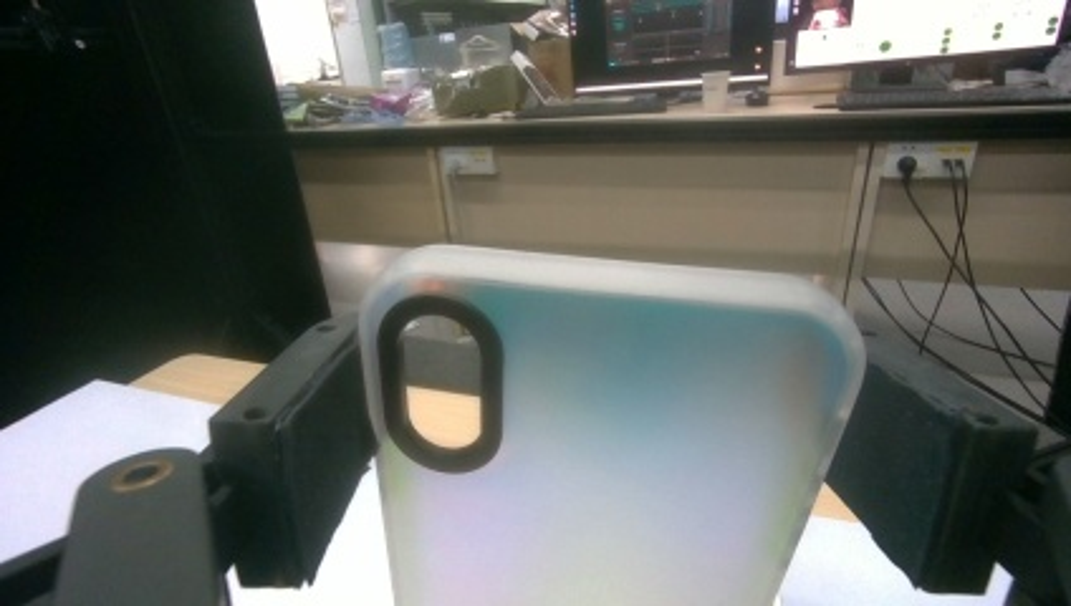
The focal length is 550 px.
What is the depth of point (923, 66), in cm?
152.5
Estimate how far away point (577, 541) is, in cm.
9.0
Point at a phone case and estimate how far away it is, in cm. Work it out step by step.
Location: (670, 374)
Opposite edges: (375, 425), (842, 425)
Span in the image = 842 - 375 = 467 px
True span: about 6.8 cm
Depth = focal length * true span / span in the image = 550 * 6.8 / 467 = 8.0 cm
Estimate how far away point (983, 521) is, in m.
0.073
